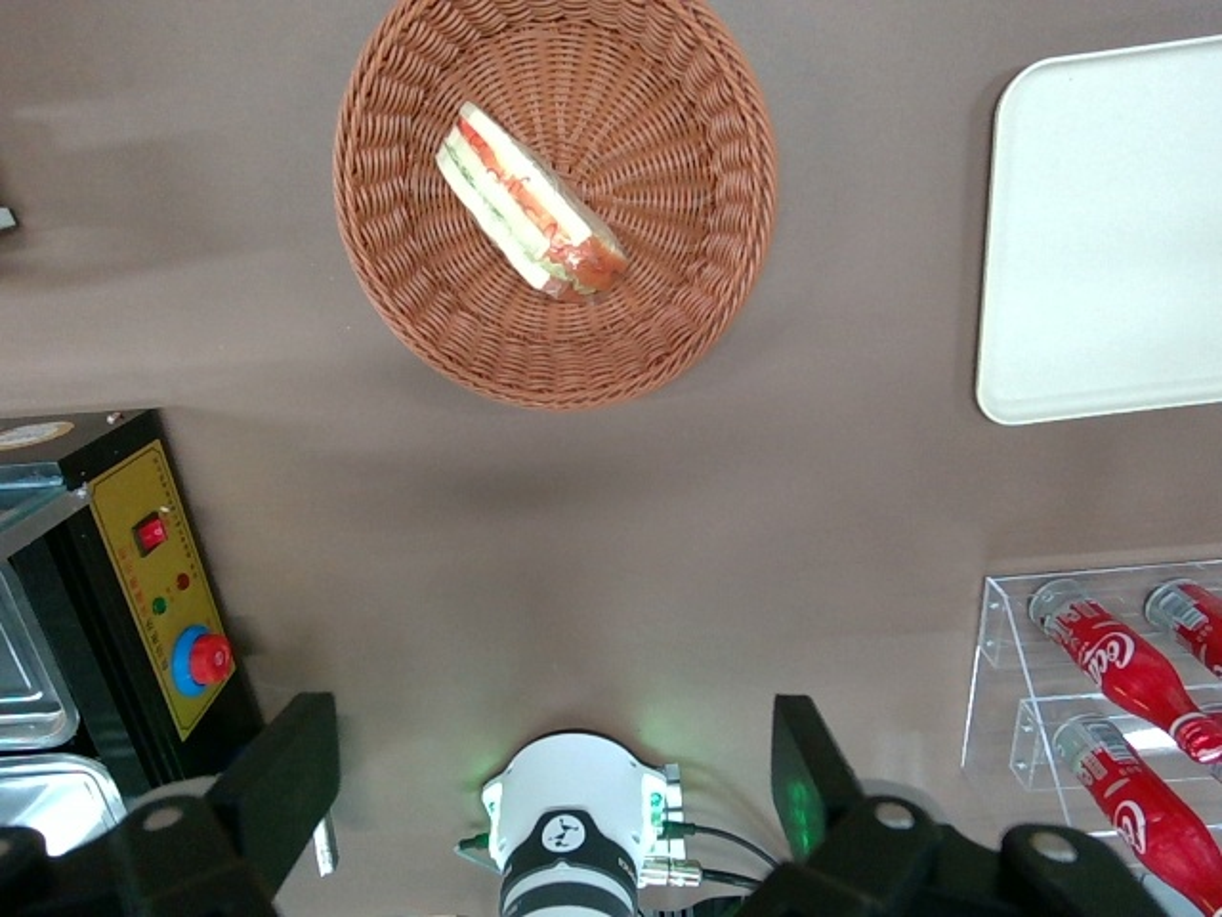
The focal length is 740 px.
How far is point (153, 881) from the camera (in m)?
0.090
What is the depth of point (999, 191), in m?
0.539
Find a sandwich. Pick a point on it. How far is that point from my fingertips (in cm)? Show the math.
Where the fingertips would meet: pixel (561, 706), depth ≈ 16.3 cm
Sandwich: pixel (527, 201), depth ≈ 44.8 cm
Forward = object depth − fingertip depth = 44.8 − 16.3 = 28.5 cm
Right of the fingertips ≈ -4.1 cm
Down from the fingertips ≈ -21.4 cm
Straight-line distance = √(forward² + right² + down²) = √(28.5² + (-4.1)² + (-21.4)²) = 35.9 cm
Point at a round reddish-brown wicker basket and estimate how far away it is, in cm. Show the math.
Location: (413, 285)
Edges: (337, 205), (776, 205)
Span in pixels = 776 − 337 = 439 px
Physical span ≈ 29.2 cm
Depth = focal length × physical span / span in pixels = 740 × 29.2 / 439 = 49.2 cm
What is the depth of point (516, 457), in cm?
62.3
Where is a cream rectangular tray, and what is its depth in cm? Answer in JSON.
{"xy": [1110, 230], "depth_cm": 55.0}
